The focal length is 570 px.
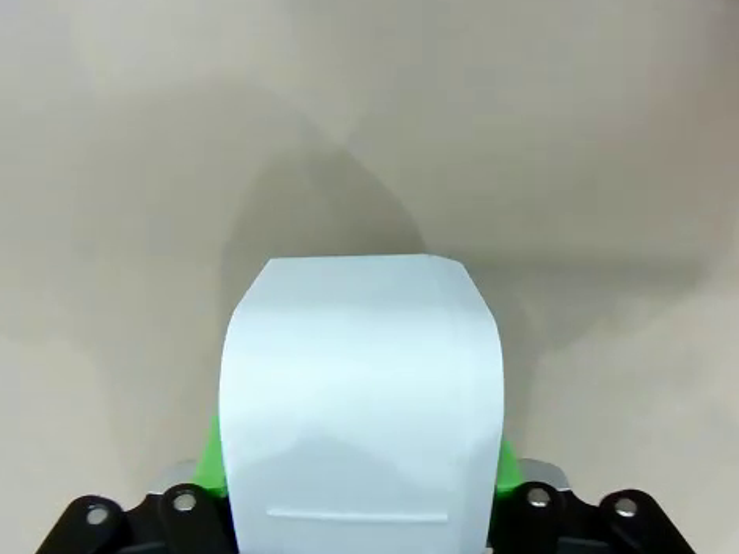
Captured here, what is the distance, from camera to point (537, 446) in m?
0.17

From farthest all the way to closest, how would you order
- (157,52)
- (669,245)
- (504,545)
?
1. (669,245)
2. (157,52)
3. (504,545)

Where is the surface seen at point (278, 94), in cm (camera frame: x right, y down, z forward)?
(-2.3, -4.6, 13.7)

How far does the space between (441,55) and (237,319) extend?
86mm

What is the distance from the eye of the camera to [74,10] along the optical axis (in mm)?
127

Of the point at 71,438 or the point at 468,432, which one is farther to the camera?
the point at 71,438

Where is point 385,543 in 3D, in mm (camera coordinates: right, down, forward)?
(2, 46, 90)

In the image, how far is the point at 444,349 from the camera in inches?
3.49

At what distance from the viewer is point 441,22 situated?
0.14 meters

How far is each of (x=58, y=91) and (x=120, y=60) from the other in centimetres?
2.0

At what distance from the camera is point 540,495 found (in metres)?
0.10

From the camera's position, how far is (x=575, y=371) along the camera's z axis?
16.4cm

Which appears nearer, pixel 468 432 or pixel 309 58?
pixel 468 432

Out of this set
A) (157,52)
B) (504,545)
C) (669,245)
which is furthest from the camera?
(669,245)

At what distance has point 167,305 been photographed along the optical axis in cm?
15.0

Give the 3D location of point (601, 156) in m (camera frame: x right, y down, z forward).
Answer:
(0.064, -0.034, 0.147)

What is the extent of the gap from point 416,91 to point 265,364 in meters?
0.08

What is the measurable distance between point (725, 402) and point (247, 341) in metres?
0.17

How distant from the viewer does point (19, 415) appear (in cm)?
15.6

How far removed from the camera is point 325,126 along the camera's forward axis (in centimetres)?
14.0

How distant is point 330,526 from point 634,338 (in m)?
0.12

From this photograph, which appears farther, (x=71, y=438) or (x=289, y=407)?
(x=71, y=438)

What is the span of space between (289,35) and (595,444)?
15.5 centimetres
